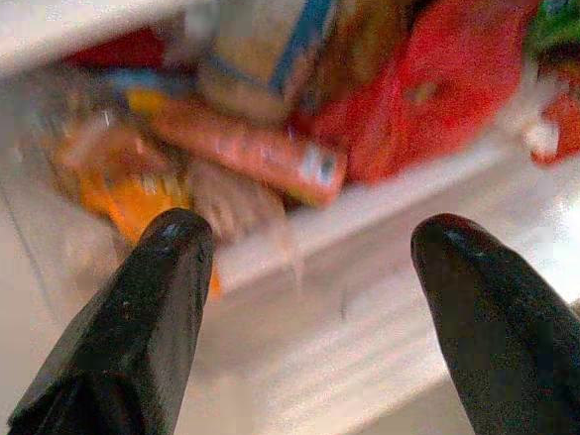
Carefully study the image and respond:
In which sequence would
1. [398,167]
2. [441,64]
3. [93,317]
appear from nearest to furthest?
[93,317] → [441,64] → [398,167]

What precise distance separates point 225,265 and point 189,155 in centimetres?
8.3

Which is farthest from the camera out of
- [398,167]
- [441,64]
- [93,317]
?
[398,167]

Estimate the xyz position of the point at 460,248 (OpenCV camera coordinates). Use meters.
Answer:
(0.034, 0.006, 0.081)

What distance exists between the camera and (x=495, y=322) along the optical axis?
6.8 centimetres

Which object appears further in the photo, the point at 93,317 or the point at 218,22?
the point at 218,22

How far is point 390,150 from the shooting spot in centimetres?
30.2

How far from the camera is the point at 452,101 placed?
0.903 ft

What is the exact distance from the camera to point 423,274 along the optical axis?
102mm

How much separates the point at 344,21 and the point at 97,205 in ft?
0.680

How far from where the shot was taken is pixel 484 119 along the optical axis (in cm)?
28.1

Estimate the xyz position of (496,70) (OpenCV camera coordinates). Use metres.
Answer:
(0.136, -0.097, 0.263)

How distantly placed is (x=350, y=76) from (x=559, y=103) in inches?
6.00

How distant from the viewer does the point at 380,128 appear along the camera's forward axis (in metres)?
0.295

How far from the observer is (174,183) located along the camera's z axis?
0.252 meters

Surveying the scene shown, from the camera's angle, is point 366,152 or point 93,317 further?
point 366,152

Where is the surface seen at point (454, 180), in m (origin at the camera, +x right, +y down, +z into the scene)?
(0.130, -0.029, 0.319)

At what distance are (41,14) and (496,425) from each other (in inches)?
5.75

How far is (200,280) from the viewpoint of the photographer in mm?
91

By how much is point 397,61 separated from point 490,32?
59mm

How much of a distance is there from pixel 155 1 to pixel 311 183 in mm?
181

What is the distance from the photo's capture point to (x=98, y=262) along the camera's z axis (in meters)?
0.239

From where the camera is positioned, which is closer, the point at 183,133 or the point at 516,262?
the point at 516,262
